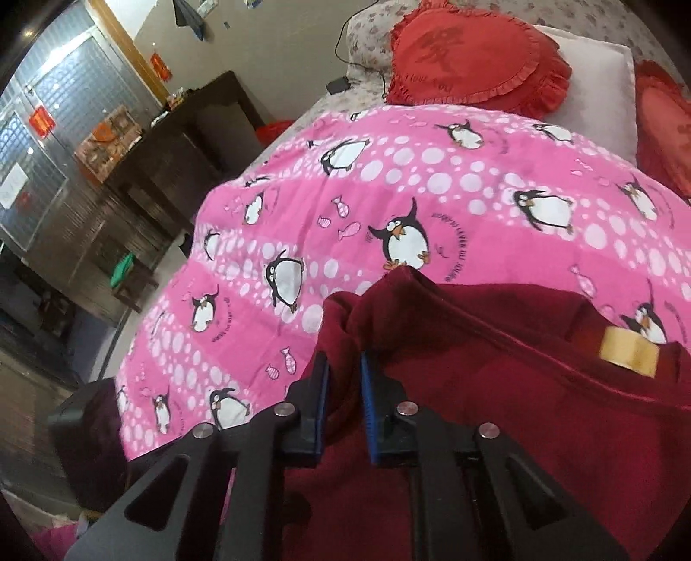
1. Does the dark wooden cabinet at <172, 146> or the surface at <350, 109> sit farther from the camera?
The dark wooden cabinet at <172, 146>.
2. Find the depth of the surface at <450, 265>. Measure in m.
0.159m.
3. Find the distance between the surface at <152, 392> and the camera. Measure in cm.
24.8cm.
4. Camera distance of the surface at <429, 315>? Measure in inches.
4.7in.
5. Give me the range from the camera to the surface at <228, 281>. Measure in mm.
275mm.
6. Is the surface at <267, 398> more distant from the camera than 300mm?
No.
